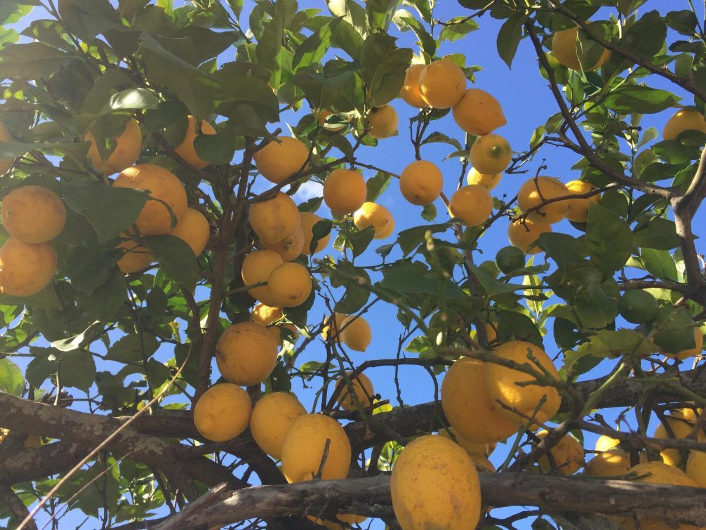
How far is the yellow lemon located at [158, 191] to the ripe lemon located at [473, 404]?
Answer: 33.7 centimetres
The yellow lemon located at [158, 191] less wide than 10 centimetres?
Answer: yep
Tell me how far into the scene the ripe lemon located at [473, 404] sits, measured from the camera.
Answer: 66.3 centimetres
